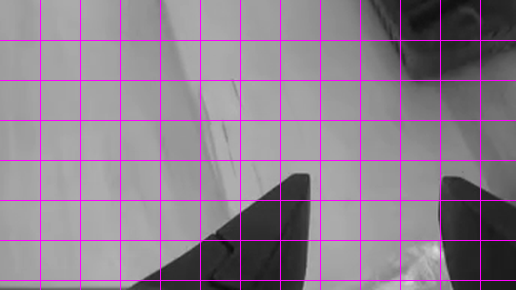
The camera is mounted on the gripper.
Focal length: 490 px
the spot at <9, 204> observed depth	9.1in.
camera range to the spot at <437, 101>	8.7in.
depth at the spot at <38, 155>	9.5in.
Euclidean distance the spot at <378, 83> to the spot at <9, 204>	6.8in.
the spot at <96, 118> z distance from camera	9.6in.
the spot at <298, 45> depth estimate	9.6in.
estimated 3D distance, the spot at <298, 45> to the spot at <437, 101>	2.9in.
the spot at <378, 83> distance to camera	9.0in.
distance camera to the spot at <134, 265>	8.4in.
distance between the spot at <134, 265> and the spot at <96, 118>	2.9in.
